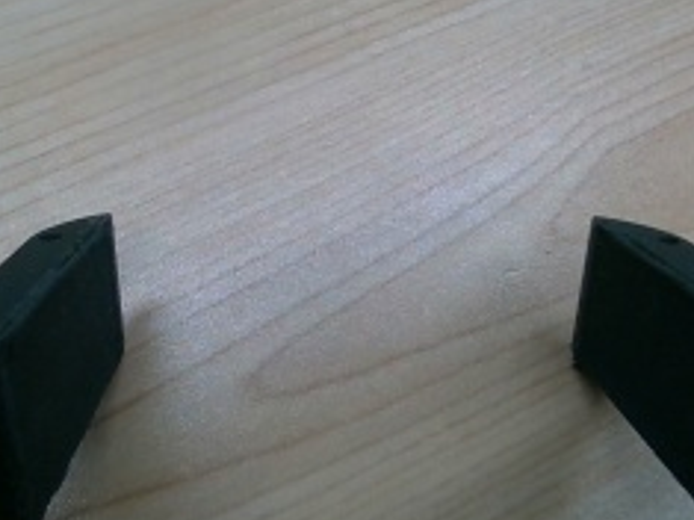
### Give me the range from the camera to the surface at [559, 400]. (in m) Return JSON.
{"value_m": 0.107}

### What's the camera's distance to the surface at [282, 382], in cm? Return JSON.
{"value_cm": 10.4}

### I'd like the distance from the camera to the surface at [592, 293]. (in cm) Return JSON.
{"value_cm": 9.2}

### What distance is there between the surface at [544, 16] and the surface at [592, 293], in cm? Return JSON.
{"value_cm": 7.9}

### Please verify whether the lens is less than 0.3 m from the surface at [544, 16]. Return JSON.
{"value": true}

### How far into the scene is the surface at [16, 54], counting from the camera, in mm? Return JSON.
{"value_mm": 127}

